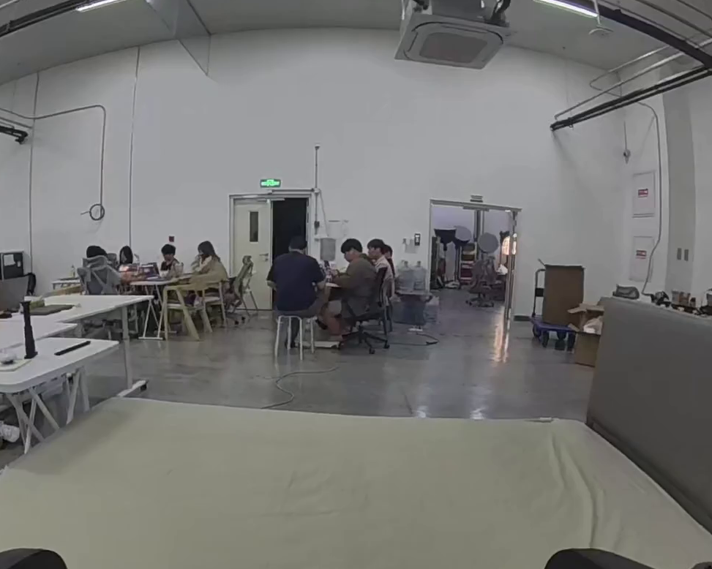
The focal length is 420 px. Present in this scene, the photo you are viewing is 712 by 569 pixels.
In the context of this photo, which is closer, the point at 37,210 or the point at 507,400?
the point at 507,400

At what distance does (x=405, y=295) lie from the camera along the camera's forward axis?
21.163ft

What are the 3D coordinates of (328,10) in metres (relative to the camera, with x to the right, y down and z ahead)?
(-0.316, -4.702, 6.212)

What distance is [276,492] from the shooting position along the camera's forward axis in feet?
3.121

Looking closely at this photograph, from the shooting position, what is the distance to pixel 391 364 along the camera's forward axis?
4235mm

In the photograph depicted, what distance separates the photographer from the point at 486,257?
779.9cm

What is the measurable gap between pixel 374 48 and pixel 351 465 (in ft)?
24.775

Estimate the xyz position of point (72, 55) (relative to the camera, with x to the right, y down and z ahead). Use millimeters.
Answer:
(-5333, -4859, 6249)

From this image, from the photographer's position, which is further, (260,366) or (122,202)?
(122,202)

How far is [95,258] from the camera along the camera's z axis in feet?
14.168

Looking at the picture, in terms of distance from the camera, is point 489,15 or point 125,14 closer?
point 489,15

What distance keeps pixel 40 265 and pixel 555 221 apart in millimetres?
10110

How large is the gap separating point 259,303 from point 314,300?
328.4cm

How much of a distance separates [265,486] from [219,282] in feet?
16.205

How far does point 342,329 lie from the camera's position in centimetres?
476.1

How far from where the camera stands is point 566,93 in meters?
7.104

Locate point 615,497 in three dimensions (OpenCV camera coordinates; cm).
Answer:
(76.3, 56.1, 93.9)

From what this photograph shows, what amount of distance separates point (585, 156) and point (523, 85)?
5.831 feet

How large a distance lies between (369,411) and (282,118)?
18.906 feet

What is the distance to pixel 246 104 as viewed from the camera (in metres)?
6.910

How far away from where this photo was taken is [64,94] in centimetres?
659.5
